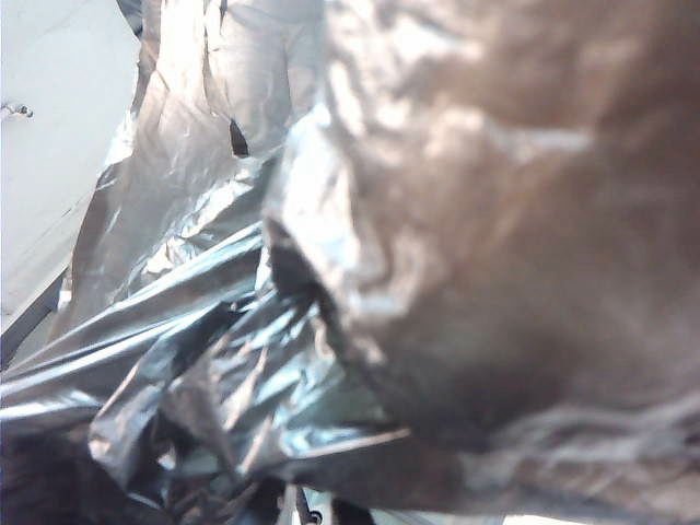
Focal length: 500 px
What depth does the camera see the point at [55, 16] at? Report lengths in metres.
1.963 metres
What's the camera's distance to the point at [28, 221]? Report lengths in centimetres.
225.6 centimetres
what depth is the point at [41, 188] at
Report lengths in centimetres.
223.9 centimetres
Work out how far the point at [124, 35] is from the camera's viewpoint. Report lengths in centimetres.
227.6 centimetres
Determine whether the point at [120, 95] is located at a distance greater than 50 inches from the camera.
yep
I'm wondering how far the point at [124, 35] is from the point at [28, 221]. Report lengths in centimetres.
94.7 centimetres
